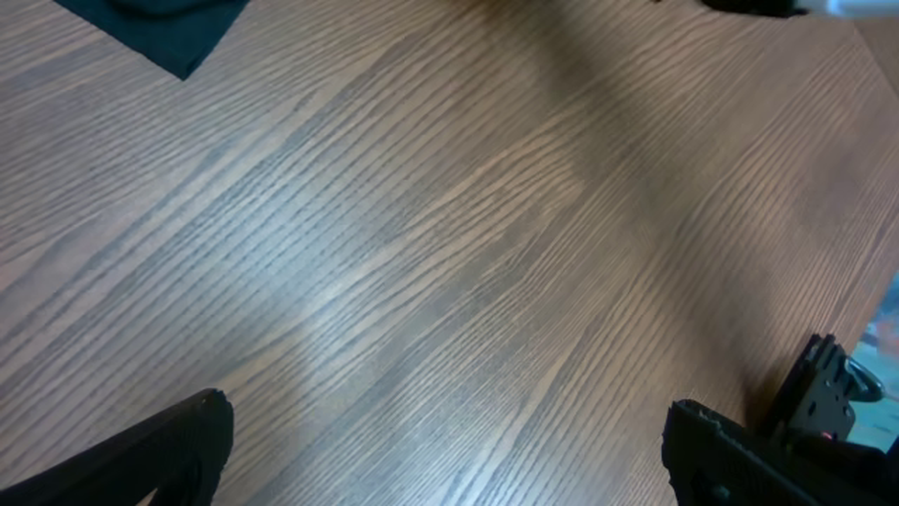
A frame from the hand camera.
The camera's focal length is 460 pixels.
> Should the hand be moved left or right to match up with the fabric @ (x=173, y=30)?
Left, no doubt.
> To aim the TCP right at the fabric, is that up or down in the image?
Camera frame says up.
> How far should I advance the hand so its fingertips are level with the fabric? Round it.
Still 27 centimeters.
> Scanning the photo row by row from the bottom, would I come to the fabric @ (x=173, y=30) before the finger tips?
No.
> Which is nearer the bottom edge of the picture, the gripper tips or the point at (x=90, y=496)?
The point at (x=90, y=496) is closer to the bottom edge than the gripper tips.
